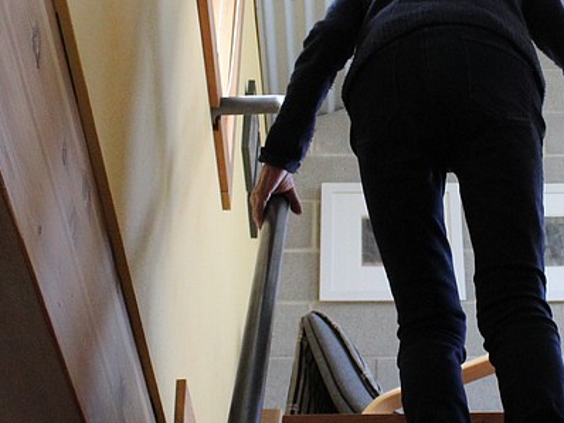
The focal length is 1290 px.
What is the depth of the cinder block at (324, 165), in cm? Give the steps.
Endpoints: (295, 174), (359, 173)
Actual size ≈ 26.0 cm
Size in the image = √((359 - 295)² + (174 - 173)²) = 64 px
Distance from the camera = focal length × actual size / size in the image = 1290 × 26.0 / 64 = 524.1 cm
